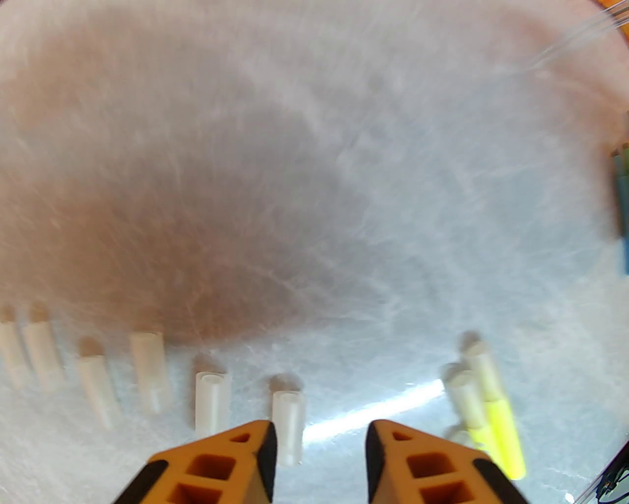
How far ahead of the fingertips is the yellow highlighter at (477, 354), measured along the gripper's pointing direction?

Approx. 6 cm.

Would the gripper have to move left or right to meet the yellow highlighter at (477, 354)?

Right.

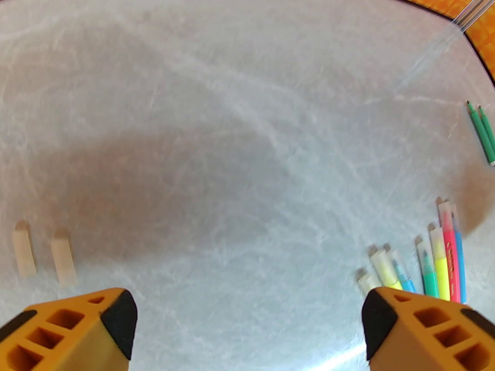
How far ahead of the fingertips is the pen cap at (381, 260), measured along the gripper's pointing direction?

Approx. 10 cm.

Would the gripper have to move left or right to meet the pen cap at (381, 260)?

Right.

